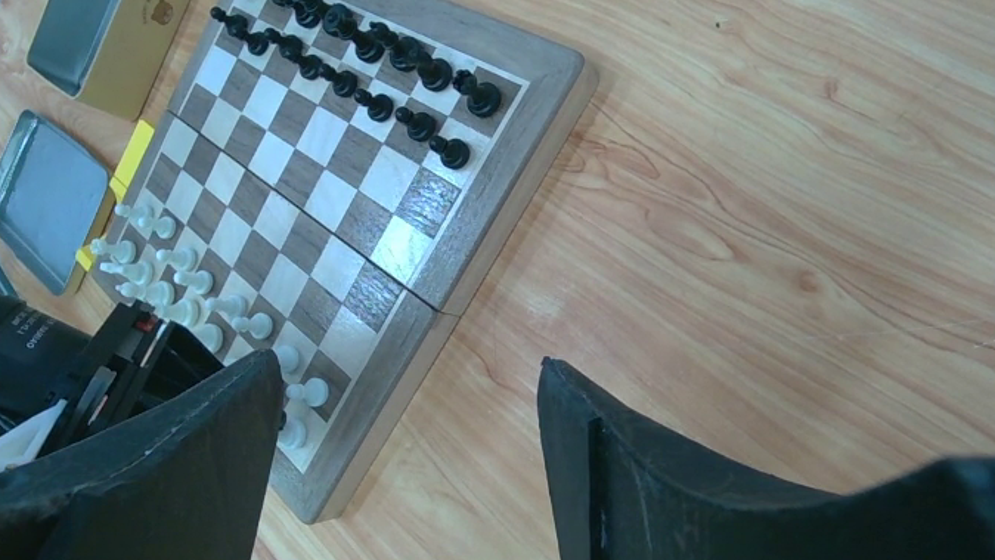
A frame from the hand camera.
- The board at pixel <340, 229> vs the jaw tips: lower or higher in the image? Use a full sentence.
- In the image, the board at pixel <340, 229> appears higher than the jaw tips.
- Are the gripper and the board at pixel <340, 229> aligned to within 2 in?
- no
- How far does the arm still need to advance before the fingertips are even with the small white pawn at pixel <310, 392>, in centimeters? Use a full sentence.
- Projected onto the approach axis, the distance from the fingertips to the small white pawn at pixel <310, 392> comes to 10.3 cm.
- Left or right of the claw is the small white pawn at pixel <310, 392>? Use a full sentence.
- To center on the small white pawn at pixel <310, 392>, the arm must translate left.
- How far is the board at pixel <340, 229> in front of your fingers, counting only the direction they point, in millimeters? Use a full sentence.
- The forward distance from the fingertips along the gripper's axis to the board at pixel <340, 229> is 179 mm.
